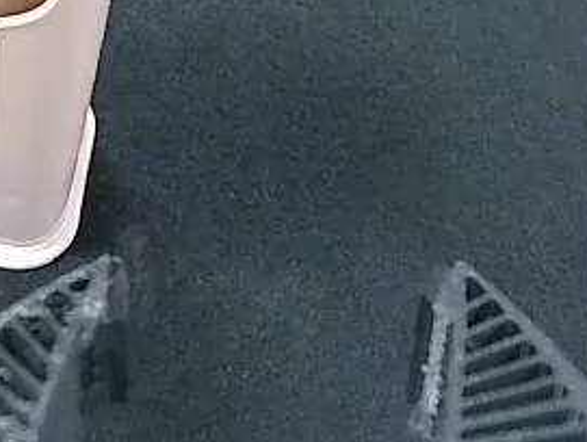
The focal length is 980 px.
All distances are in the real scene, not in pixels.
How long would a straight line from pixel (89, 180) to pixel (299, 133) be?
7.5 cm
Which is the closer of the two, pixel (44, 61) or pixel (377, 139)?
pixel (44, 61)
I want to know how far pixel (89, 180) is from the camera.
30.3 cm
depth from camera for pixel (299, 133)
33.5 cm
